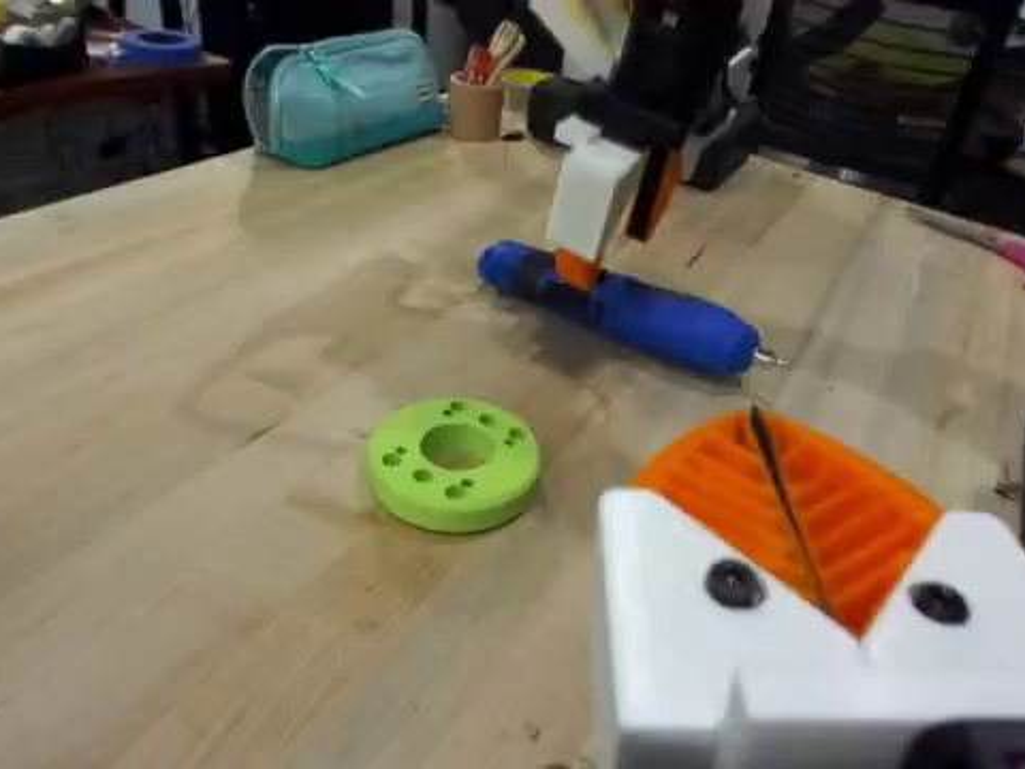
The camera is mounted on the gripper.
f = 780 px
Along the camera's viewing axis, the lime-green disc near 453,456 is 423 mm out.
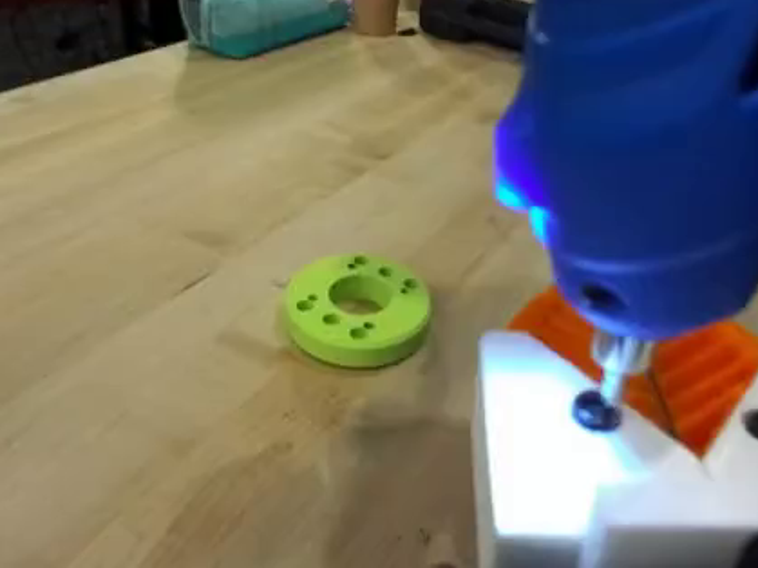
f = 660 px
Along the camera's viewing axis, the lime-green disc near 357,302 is 423 mm out.
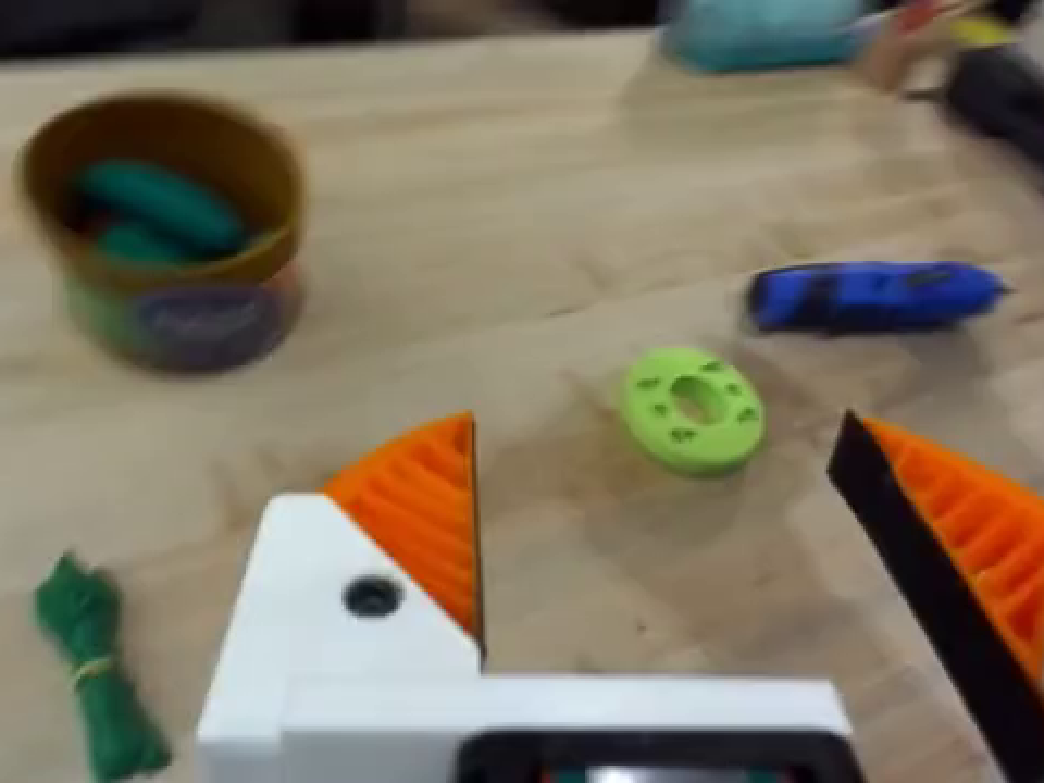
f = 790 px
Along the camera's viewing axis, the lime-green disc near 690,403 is 515 mm out.
